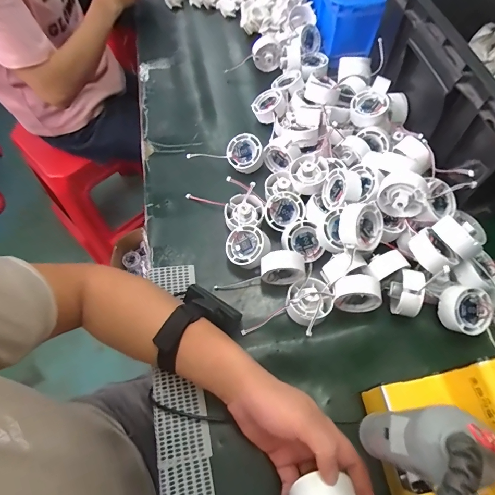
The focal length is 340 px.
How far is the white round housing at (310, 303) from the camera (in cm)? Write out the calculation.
Edges: (308, 278), (307, 326)
Real size ≈ 5.8 cm
Size in the image = sqrt((308 - 307)^2 + (326 - 278)^2) = 48 px
Depth = focal length * real size / size in the image = 340 * 5.8 / 48 = 41.1 cm
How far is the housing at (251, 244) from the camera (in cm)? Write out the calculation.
Edges: (225, 247), (271, 247)
Real size ≈ 6.0 cm
Size in the image = 271 - 225 = 46 px
Depth = focal length * real size / size in the image = 340 * 6.0 / 46 = 44.3 cm
